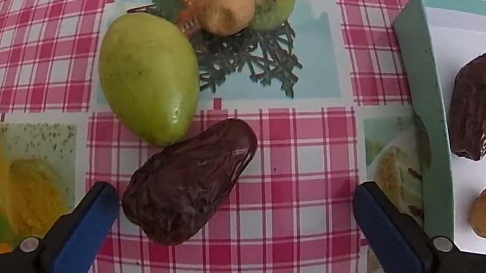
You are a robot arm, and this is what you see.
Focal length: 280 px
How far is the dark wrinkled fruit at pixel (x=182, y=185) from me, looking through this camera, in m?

0.088 meters.

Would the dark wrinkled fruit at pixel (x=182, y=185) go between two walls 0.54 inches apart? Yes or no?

No.

